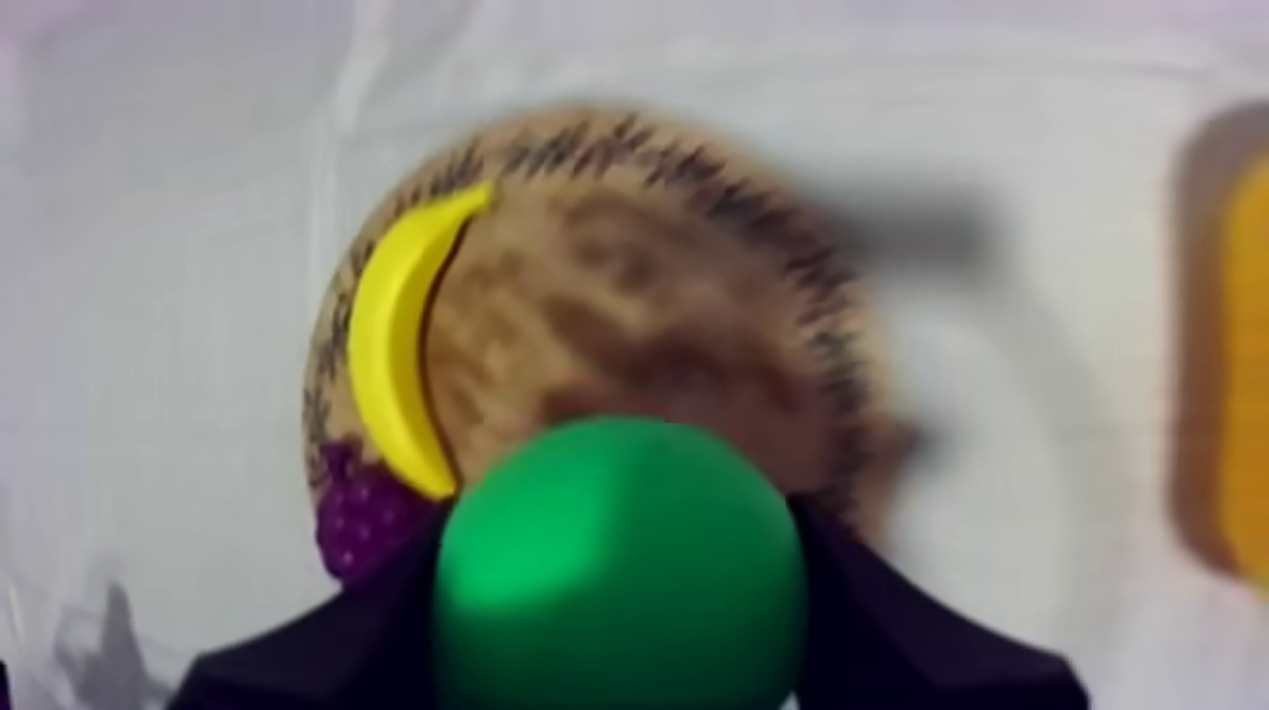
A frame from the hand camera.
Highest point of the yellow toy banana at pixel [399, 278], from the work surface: 36 mm
